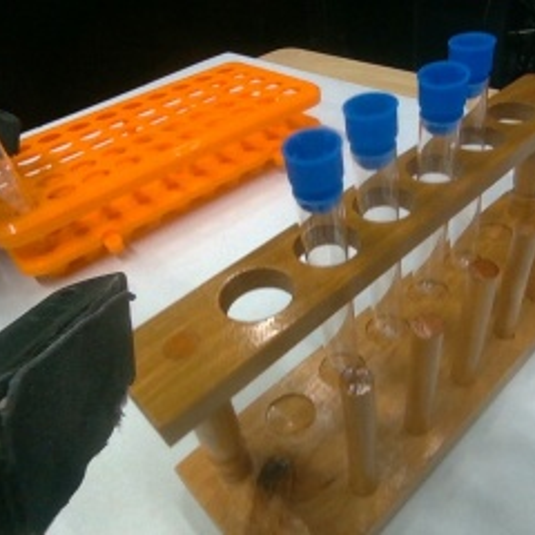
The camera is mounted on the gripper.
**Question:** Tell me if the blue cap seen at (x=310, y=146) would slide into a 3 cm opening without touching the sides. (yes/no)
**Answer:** Yes

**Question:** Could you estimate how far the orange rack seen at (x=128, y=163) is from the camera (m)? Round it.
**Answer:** Roughly 0.31 m

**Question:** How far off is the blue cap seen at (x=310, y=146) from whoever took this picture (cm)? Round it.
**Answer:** Roughly 13 cm

